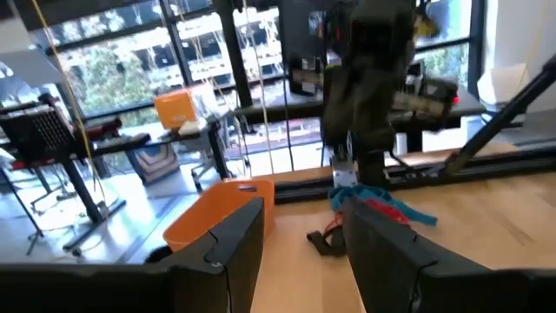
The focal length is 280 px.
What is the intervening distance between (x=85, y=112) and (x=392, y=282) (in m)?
4.313

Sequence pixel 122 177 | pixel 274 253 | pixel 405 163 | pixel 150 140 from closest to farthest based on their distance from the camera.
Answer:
1. pixel 274 253
2. pixel 405 163
3. pixel 150 140
4. pixel 122 177

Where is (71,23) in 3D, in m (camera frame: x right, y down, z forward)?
(-2.386, -1.544, 3.177)

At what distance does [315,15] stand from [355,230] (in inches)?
37.33

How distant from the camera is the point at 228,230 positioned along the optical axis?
7.4cm

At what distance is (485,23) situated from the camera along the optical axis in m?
2.821

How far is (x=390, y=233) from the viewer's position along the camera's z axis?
7.5cm

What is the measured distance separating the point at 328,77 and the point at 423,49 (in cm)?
337.9

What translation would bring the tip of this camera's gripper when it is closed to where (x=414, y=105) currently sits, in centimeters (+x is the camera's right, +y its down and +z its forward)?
(13.1, -7.5, 18.5)

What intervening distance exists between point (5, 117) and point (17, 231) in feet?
5.406

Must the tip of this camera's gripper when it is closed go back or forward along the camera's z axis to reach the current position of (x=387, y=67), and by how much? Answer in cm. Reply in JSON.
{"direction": "forward", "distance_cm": 17.6}

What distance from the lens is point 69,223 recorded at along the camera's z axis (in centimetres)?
277.5

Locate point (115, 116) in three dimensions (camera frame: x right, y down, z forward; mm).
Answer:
(-2081, -545, 3530)

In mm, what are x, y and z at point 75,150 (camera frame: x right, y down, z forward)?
(-1418, -58, 1923)

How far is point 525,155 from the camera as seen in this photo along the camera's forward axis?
55.8 cm

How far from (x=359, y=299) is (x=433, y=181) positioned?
12.34 inches

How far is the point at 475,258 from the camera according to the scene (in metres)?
0.377

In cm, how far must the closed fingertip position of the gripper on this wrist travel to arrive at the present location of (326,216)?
44.3

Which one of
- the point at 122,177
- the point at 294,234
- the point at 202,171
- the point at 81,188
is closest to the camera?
the point at 294,234

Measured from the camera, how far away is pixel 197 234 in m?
0.527

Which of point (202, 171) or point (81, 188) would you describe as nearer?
point (81, 188)

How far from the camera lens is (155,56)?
3252 millimetres

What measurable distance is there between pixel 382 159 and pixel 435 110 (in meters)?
0.294

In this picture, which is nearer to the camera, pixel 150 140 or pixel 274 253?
pixel 274 253

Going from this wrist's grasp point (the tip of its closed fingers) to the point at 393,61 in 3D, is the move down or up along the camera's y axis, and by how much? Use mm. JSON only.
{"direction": "up", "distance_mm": 121}

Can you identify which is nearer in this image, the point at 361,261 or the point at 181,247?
the point at 361,261

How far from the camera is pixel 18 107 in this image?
6.010ft
